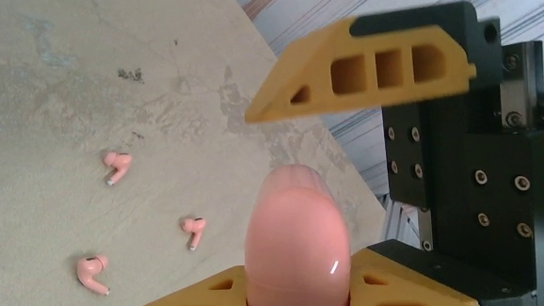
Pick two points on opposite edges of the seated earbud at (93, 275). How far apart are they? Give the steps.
Real size ≈ 2.5 cm
Endpoints: (92, 257), (94, 291)
Size in pixels = √((94 - 92)² + (291 - 257)²) = 34 px
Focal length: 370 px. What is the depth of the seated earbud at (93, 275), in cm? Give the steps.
Depth = focal length × real size / size in pixels = 370 × 2.5 / 34 = 27.2 cm
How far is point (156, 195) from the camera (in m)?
0.353
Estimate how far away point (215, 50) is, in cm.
53.2
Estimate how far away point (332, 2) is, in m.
0.663
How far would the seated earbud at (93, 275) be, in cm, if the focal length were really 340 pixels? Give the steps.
Depth = focal length × real size / size in pixels = 340 × 2.5 / 34 = 25.0 cm
